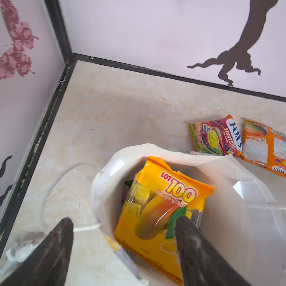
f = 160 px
Prompt: By how much should the gripper move forward to bring its tips level with the yellow packet at column 159, row 210 in m?
Response: 0.123 metres in the pointing direction.

Prompt: Left/right offset of the yellow packet at column 159, row 210 with respect to the end effector in m?
Response: 0.063 metres to the right to line up with the yellow packet at column 159, row 210.

